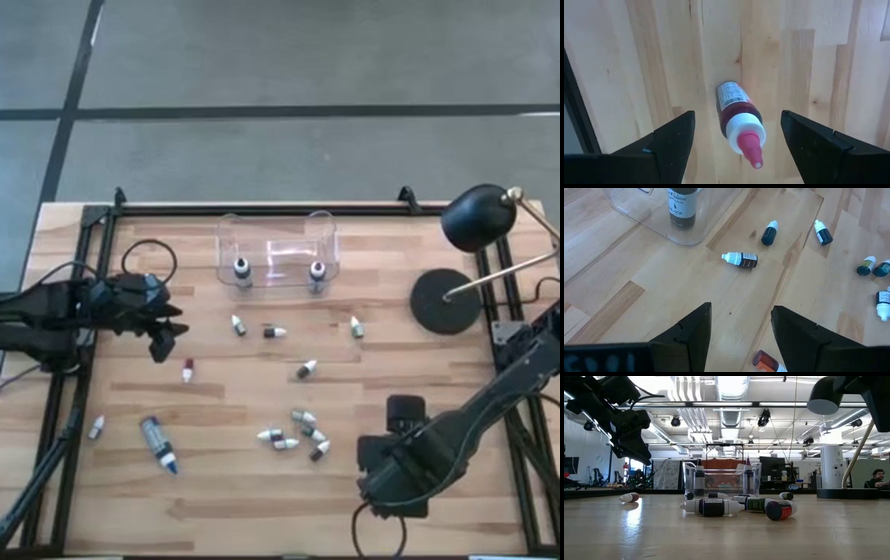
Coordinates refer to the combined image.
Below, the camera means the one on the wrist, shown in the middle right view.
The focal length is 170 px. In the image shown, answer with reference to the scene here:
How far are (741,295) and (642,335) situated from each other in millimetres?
126

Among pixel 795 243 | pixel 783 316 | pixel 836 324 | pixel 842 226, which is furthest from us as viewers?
pixel 842 226

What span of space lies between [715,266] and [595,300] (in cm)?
14.3

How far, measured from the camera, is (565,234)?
0.652ft

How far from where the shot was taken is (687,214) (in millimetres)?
214

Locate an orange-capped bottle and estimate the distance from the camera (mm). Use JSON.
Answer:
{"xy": [768, 363], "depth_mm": 178}

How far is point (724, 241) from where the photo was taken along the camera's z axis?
0.248 metres

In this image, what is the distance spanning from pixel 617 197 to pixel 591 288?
139 mm

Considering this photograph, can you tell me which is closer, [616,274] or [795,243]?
[616,274]

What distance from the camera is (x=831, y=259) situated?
0.285m

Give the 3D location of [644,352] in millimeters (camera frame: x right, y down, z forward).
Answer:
(-18, 15, 35)

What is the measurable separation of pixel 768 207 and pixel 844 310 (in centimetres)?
21.4

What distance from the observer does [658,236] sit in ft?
0.743

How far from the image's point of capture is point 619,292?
0.187 m

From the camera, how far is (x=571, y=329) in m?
0.164

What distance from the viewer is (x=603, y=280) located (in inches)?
7.42

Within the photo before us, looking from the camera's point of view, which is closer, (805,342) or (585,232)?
(805,342)

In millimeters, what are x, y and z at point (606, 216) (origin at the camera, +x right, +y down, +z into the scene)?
(-165, -87, 220)
